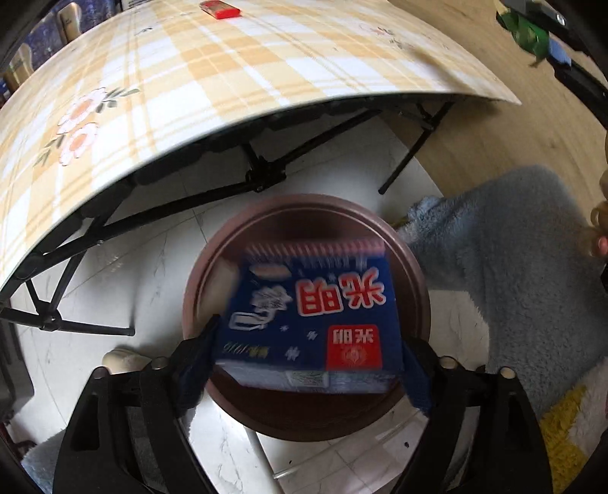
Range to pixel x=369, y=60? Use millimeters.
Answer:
116mm
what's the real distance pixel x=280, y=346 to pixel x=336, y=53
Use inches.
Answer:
6.8in
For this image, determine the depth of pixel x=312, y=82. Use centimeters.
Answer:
9.3cm
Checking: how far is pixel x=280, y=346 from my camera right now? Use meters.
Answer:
0.090m
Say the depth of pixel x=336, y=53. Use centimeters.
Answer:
11.1cm
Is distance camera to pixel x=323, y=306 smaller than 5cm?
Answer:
no
